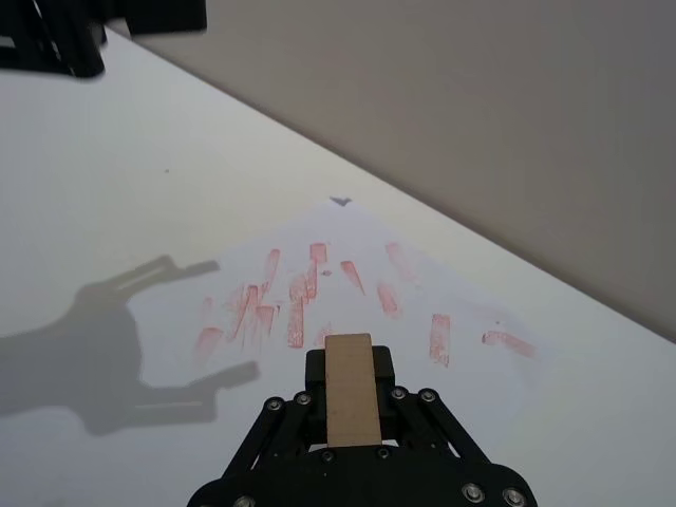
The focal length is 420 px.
How much distance separates the camera from the point at (507,231)? Answer: 33.3 cm
camera to the point at (547,41) distance pls Answer: 25.6 cm
How far would I have to move to get from the point at (547,41) to the point at (507,231) in a straight line? Answer: 13.8 cm
How far is it from the point at (251,146) over to the point at (167,53)? Answer: 21.7 cm
